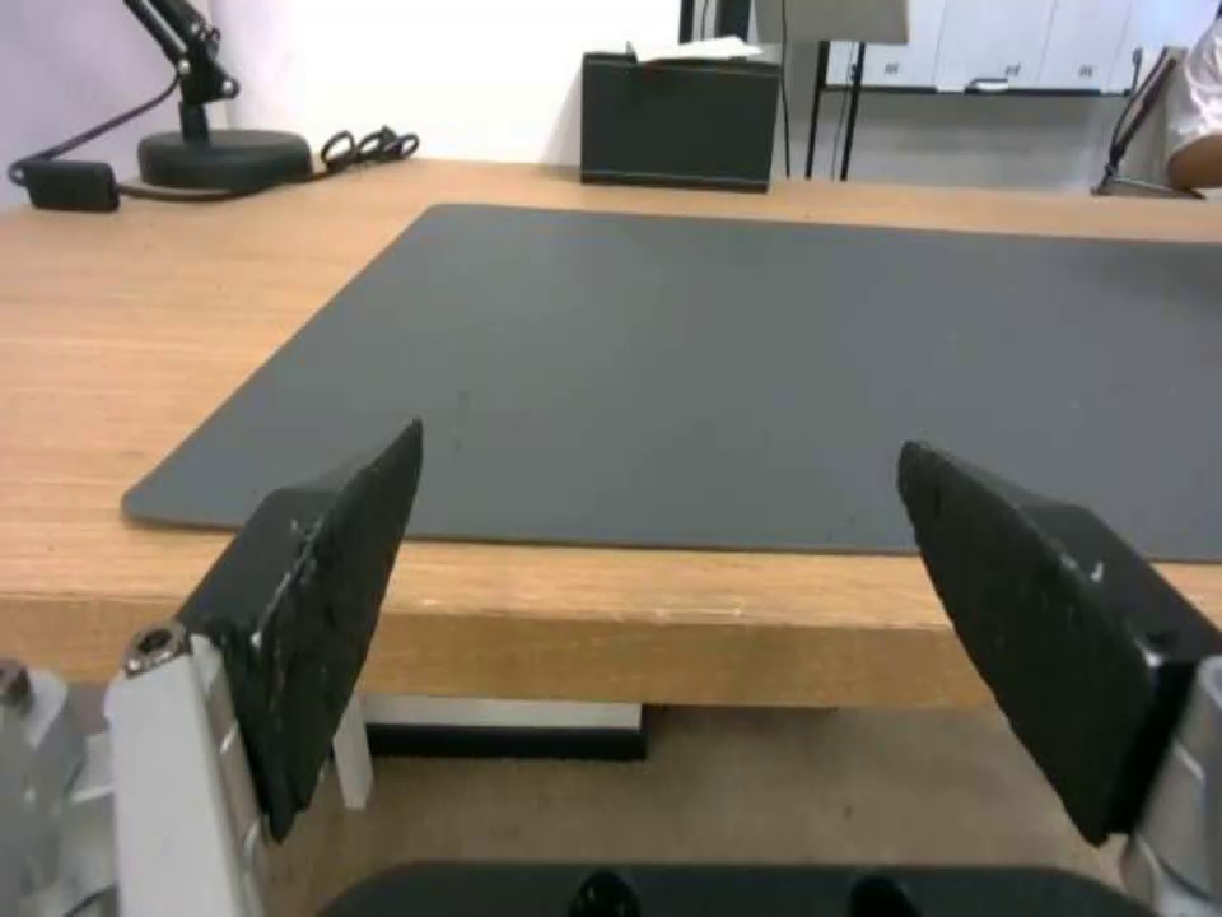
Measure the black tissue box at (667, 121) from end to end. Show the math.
Actual size ≈ 19.5 cm
Opposite edges: (581, 117), (775, 127)
Apparent size = sqrt((775 - 581)^2 + (127 - 117)^2) = 194 px
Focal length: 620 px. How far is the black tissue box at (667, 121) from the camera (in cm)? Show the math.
Distance = focal length * actual size / apparent size = 620 * 19.5 / 194 = 62.3 cm
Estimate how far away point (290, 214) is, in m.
0.475
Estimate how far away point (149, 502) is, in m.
0.177
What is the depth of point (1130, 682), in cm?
7.3
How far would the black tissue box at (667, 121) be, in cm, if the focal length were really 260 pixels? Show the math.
Distance = focal length * actual size / apparent size = 260 * 19.5 / 194 = 26.1 cm
